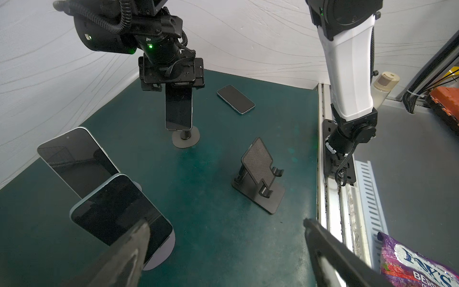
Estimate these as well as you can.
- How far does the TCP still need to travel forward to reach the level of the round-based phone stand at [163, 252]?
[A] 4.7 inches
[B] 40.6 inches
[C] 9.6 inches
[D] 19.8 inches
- A
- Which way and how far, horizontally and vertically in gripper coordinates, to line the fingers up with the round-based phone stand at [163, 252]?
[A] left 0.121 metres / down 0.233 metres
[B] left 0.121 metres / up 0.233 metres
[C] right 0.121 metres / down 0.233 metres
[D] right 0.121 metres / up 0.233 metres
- A
